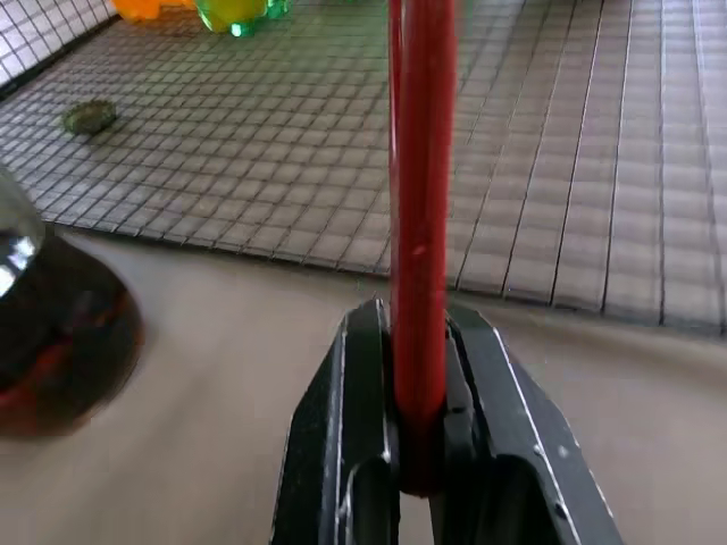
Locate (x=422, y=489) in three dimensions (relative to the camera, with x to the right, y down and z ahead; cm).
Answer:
(1.0, 3.1, 6.4)

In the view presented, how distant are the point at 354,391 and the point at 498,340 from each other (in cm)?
2.6

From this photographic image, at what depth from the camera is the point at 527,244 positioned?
5.62 inches

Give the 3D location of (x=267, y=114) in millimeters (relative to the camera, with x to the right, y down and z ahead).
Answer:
(-47, -84, 237)

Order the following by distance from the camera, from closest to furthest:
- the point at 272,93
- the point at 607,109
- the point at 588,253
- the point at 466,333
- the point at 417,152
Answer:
the point at 417,152 < the point at 466,333 < the point at 588,253 < the point at 607,109 < the point at 272,93

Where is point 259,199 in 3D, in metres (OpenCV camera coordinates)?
(-0.041, -0.031, 0.190)

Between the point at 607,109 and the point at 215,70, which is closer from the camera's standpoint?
the point at 607,109

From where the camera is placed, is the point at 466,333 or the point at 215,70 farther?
the point at 215,70

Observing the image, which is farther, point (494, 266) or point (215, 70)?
point (215, 70)

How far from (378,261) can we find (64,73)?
0.342 meters

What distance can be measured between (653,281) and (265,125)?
0.605 feet

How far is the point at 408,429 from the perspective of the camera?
6.2cm

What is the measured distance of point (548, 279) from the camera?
133 millimetres

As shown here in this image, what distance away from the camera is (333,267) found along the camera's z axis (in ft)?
0.513

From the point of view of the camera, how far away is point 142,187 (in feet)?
0.714

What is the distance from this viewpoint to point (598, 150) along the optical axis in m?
0.165

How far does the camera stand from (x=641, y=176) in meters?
0.152

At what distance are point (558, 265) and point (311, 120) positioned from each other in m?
0.140

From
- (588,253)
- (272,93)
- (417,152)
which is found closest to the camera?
(417,152)

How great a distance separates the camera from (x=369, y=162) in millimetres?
190

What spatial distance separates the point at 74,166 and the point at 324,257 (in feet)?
0.582

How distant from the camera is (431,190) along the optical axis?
54 mm

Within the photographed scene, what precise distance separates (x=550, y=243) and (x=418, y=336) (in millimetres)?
101
